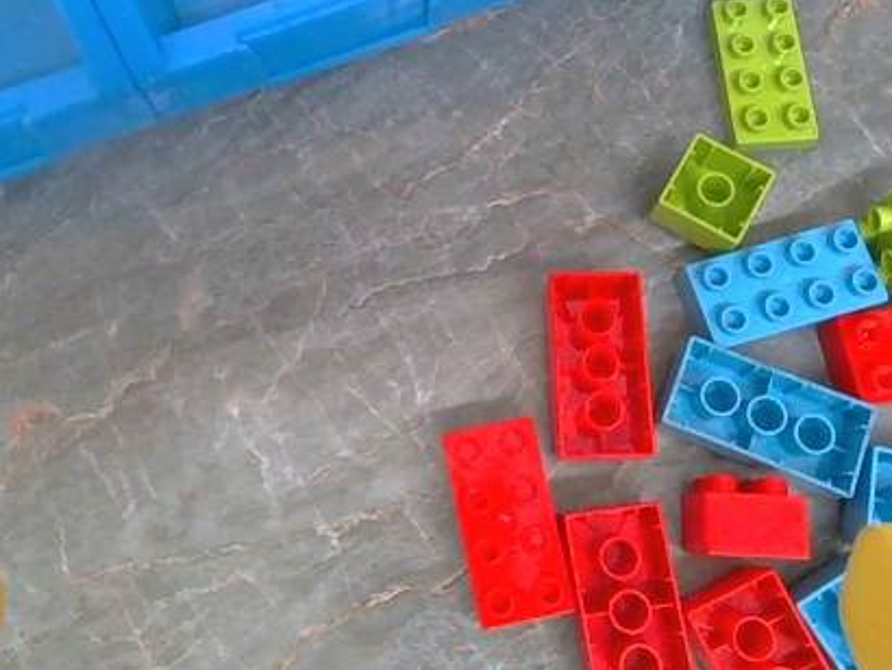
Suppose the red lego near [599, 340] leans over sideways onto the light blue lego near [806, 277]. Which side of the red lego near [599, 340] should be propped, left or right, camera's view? right
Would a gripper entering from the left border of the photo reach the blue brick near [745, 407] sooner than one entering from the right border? no
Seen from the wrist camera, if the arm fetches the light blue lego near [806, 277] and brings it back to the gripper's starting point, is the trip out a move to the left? no
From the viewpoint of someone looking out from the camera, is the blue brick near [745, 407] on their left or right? right
